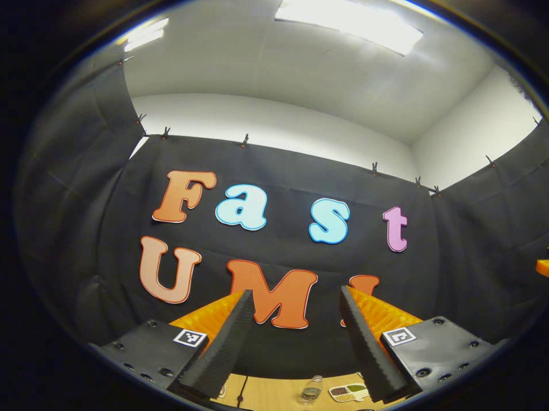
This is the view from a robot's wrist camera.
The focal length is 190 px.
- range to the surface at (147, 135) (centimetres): 85
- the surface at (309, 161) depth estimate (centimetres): 74
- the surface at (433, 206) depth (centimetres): 69
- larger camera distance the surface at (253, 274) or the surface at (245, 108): surface at (245, 108)
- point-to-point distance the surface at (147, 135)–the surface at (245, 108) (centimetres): 112
